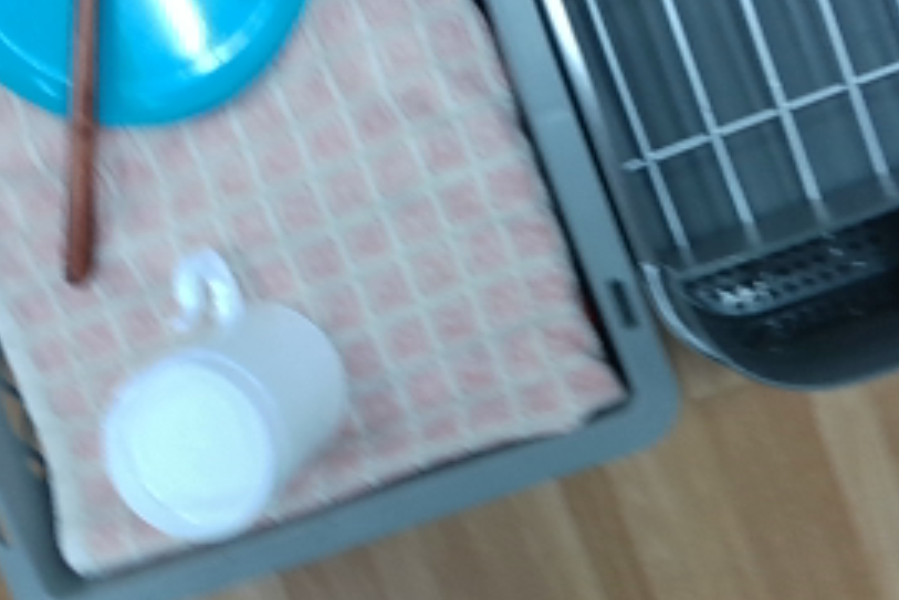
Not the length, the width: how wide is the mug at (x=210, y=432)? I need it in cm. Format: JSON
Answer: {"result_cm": 7}
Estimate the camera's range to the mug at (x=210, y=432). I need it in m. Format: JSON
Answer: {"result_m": 0.36}
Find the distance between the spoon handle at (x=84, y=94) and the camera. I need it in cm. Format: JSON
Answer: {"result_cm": 42}
